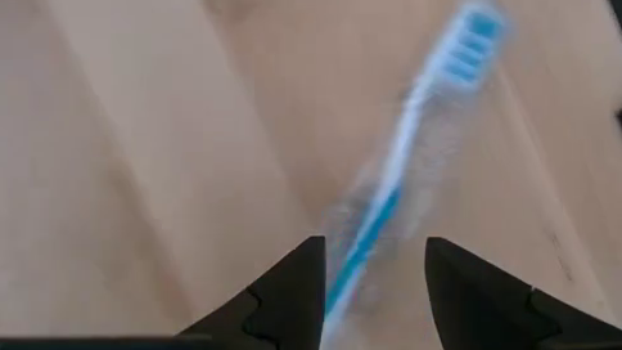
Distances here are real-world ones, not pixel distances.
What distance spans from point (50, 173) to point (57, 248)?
0.078 feet

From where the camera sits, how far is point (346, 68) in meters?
0.149

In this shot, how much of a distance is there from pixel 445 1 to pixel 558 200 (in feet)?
0.292

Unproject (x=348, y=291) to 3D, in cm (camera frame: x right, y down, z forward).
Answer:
(1.3, 4.1, 14.4)

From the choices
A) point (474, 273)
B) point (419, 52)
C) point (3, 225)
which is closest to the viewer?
point (474, 273)

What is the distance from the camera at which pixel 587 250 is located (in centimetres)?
15.8

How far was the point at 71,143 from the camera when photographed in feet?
0.445

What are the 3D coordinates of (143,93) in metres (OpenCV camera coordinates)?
(-0.054, -0.026, 0.140)

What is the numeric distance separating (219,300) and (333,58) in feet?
0.301

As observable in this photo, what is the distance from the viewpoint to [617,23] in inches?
6.58

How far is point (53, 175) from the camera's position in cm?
13.4

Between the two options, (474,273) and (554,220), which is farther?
(554,220)

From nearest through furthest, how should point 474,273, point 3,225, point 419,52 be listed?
point 474,273 → point 3,225 → point 419,52

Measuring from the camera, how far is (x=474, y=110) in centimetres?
15.5

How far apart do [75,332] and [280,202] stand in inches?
2.95

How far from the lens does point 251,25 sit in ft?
0.479

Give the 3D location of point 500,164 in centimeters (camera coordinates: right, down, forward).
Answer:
(7.3, -0.4, 15.5)

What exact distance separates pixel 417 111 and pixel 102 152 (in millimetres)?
108

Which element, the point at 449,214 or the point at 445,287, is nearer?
the point at 445,287

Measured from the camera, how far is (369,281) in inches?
5.71

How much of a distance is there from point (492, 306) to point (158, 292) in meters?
0.106

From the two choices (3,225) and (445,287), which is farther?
(3,225)

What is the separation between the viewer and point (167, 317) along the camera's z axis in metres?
0.136
